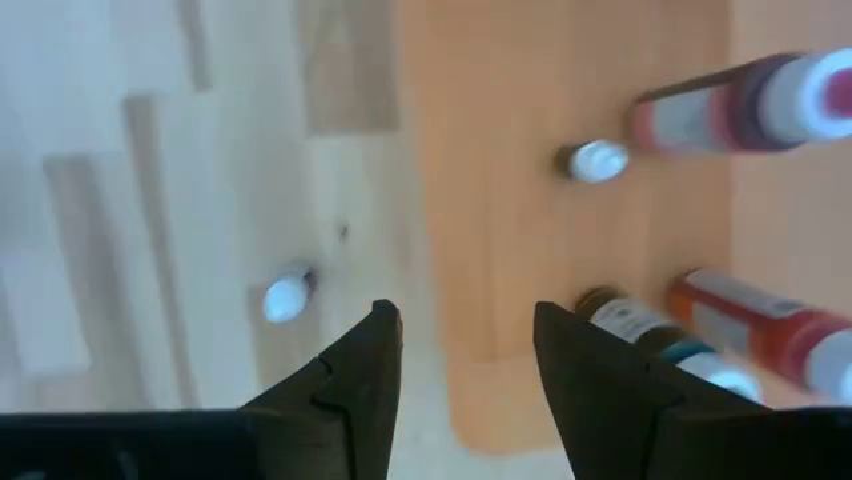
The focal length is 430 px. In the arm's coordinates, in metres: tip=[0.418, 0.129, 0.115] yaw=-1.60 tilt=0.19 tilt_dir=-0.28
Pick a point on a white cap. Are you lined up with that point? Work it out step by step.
White cap: pixel (708, 366)
Where the gripper would land: (437, 238)
Offset right in the image ≈ 0.095 m
Offset up in the image ≈ -0.034 m
Image right, in the arm's axes = (cos(yaw), sin(yaw)) = (cos(-1.60), sin(-1.60)) = (-0.029, -1.000)
Image up, in the arm's axes = (-sin(yaw), cos(yaw)) = (1.000, -0.029)
Move = offset right × image right + offset up × image up = 0.095 × (-0.029, -1.000) + (-0.034) × (1.000, -0.029) = (-0.037, -0.094) m
Goal = tip + move = (0.418, 0.129) + (-0.037, -0.094) = (0.381, 0.035) m
Length of the move = √((-0.037)² + (-0.094)²) = 0.101 m
Lined up (within 0.02 m)? 0.101 ≥ 0.02, so no
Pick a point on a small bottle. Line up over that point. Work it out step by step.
Small bottle: pixel (643, 327)
Where the gripper would land: (437, 238)
Offset right in the image ≈ 0.087 m
Offset up in the image ≈ -0.031 m
Image right, in the arm's axes = (cos(yaw), sin(yaw)) = (cos(-1.60), sin(-1.60)) = (-0.029, -1.000)
Image up, in the arm's axes = (-sin(yaw), cos(yaw)) = (1.000, -0.029)
Move = offset right × image right + offset up × image up = 0.087 × (-0.029, -1.000) + (-0.031) × (1.000, -0.029) = (-0.034, -0.086) m
Goal = tip + move = (0.418, 0.129) + (-0.034, -0.086) = (0.384, 0.043) m
Length of the move = √((-0.034)² + (-0.086)²) = 0.092 m
Lined up before moving (within 0.02 m)? 0.092 ≥ 0.02, so no
